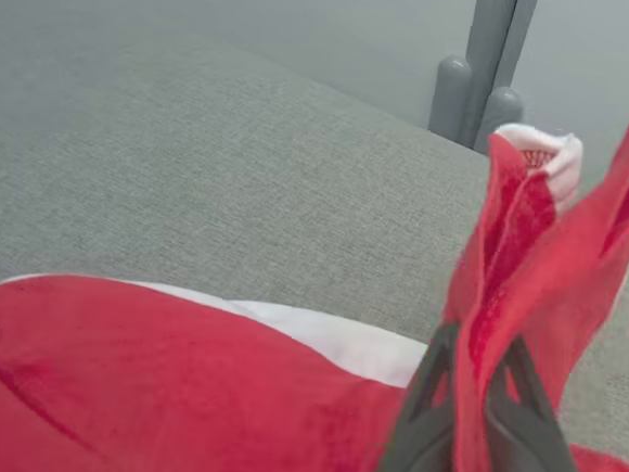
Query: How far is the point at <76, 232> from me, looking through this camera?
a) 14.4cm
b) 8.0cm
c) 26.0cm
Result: c
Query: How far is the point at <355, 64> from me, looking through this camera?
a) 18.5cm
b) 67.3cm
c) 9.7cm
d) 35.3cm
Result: b
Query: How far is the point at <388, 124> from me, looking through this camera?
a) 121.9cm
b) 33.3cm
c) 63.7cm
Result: b
